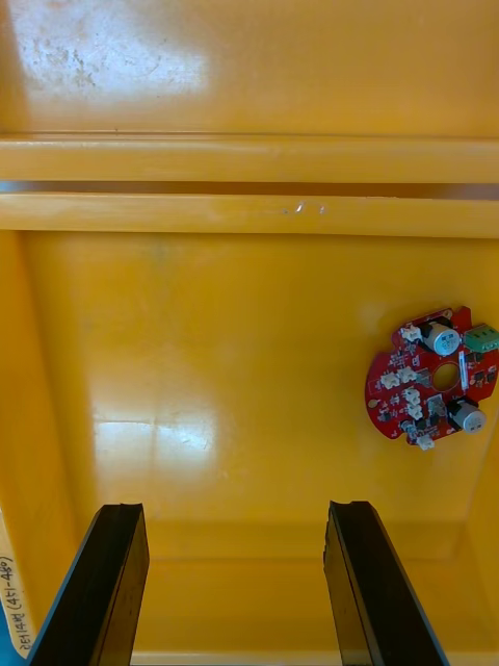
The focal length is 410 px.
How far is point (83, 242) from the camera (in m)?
0.231
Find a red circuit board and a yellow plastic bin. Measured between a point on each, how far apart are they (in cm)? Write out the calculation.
Red circuit board: pixel (389, 412), depth: about 25.7 cm
Yellow plastic bin: pixel (200, 266), depth: about 23.6 cm
Gap across the image: about 14.7 cm
Depth gap = 25.7 - 23.6 = 2.1 cm
Total distance = sqrt(gap across the image^2 + depth gap^2) = sqrt(14.7^2 + 2.1^2) = 14.8 cm
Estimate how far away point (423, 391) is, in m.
0.254
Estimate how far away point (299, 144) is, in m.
0.155
